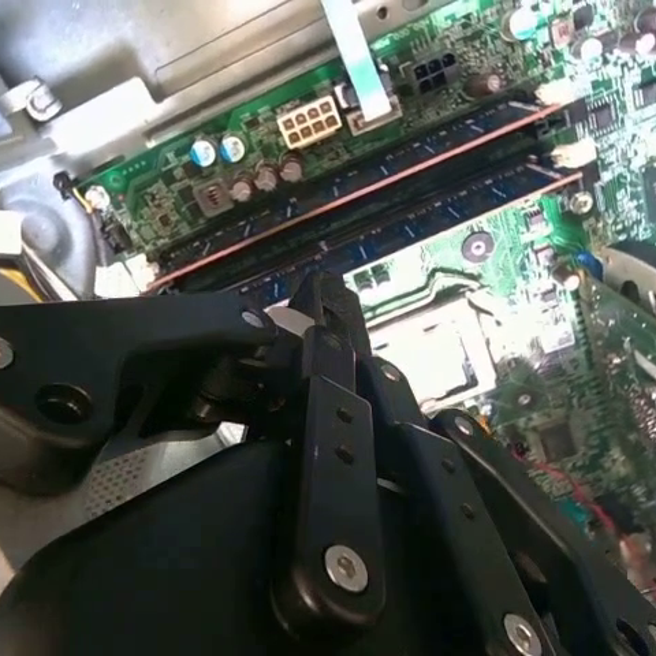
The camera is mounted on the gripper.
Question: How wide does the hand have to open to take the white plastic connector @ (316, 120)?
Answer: 1.1 cm.

